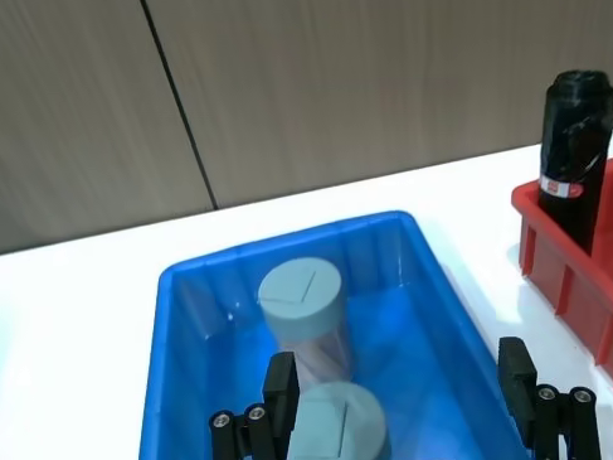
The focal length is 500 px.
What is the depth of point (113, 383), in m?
0.352
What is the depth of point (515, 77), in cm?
52.1
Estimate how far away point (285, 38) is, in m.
0.444
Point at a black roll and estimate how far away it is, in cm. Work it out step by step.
Position in the image: (580, 98)
Edge pixels: (541, 156), (605, 162)
Apparent size = √((605 − 541)² + (162 − 156)²) = 64 px
Physical size ≈ 4.0 cm
Distance = focal length × physical size ÷ apparent size = 500 × 4.0 ÷ 64 = 31.2 cm
